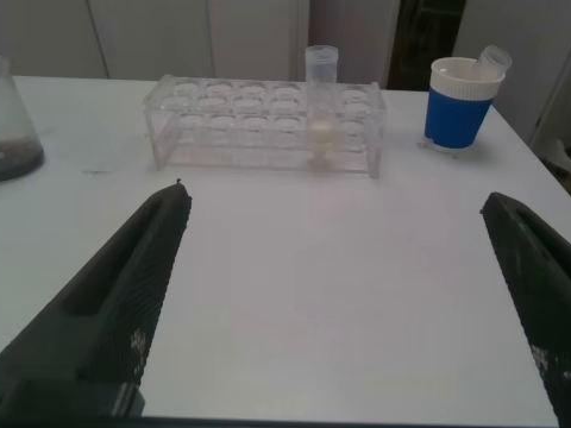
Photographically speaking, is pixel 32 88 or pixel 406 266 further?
pixel 32 88

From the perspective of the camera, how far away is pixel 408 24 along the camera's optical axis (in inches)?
105.83

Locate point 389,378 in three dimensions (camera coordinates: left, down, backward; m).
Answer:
(-0.066, 0.104, -0.238)

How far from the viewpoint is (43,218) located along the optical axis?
14.19 inches

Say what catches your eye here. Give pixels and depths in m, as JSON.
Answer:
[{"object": "white tube", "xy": [322, 109], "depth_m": 0.381}]

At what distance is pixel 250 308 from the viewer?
0.28 m

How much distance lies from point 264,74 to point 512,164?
89.6 cm

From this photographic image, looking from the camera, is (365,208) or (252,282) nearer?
(252,282)

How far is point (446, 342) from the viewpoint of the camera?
0.843 ft

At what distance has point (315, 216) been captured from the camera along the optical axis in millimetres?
359

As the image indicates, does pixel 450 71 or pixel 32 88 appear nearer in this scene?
pixel 450 71

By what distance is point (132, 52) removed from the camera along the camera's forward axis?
138.1cm

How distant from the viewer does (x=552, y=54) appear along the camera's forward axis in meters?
1.33

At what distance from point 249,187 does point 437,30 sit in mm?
2806

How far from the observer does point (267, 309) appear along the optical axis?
280 millimetres

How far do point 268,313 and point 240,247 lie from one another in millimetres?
71

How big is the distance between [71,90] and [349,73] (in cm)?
89.1

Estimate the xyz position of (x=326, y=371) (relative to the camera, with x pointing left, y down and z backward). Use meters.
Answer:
(-0.026, 0.100, -0.243)
